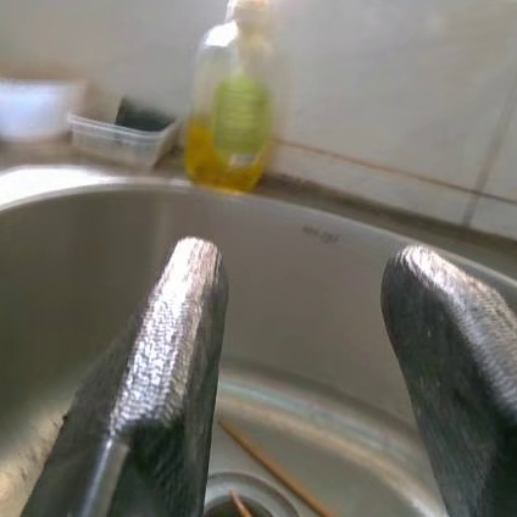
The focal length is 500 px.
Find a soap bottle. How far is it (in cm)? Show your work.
Pixel: (235, 95)
Edges: (198, 56), (279, 67)
Span in pixels = √((279 − 198)² + (67 − 56)²) = 82 px
True span ≈ 6.2 cm
Distance from the camera = focal length × true span ÷ span in pixels = 500 × 6.2 ÷ 82 = 37.8 cm
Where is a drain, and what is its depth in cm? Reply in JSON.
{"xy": [263, 495], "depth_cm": 37.9}
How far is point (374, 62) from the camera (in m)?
0.40
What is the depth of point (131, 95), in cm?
45.6
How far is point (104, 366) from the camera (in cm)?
6.5
